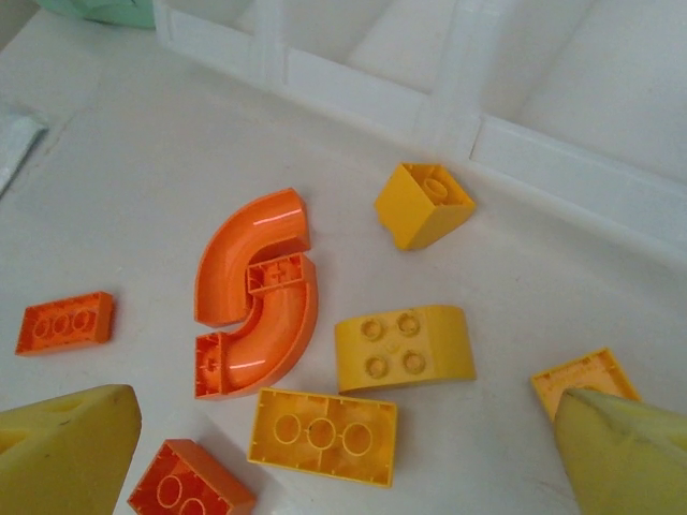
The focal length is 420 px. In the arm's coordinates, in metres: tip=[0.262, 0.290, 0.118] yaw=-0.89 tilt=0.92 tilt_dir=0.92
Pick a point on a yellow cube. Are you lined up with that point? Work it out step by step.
Yellow cube: at (421, 204)
Going straight down, the gripper lands at: (418, 425)
Gap right in the picture ≈ 0.012 m
Gap up in the picture ≈ 0.093 m
Picture right, in the arm's axes = (cos(yaw), sin(yaw)) = (cos(-0.89), sin(-0.89)) = (0.629, -0.777)
Picture up, in the arm's axes = (-sin(yaw), cos(yaw)) = (0.777, 0.629)
Move = gap right × picture right + gap up × picture up = 0.012 × (0.629, -0.777) + 0.093 × (0.777, 0.629) = (0.080, 0.049) m
New position = tip + move = (0.262, 0.290) + (0.080, 0.049) = (0.342, 0.339) m
Distance to move = √(0.080² + 0.049²) = 0.094 m
Lined up (within 0.02 m)? 0.094 ≥ 0.02, so no
